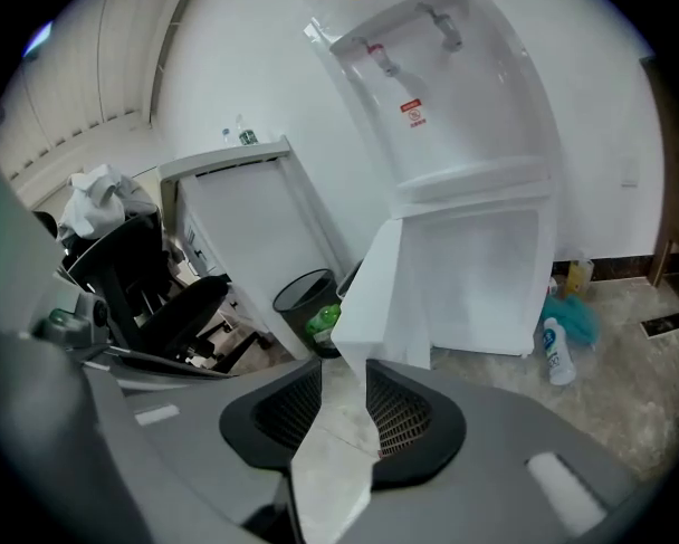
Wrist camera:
camera to the point at x=476, y=276 distance pls
Measure in centimeters.
Answer:
approx. 29.7 cm
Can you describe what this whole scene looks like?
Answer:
The view shows a room with white walls and a grey floor, with a white water dispenser whose lower door is open. To the left are a dark waste bin, a pale cabinet or desk with bottles on top, and a black chair with white fabric draped over it. Grey parts of the gripper fill the bottom of the view, and a few bottles and a teal item are on the floor to the right.
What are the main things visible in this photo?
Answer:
A white water dispenser, a black chair with white fabric on it, a dark waste bin, a pale cabinet or desk, several bottles, a teal item and grey gripper parts are in view.
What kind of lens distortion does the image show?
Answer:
Strong fisheye curving with dark corners.
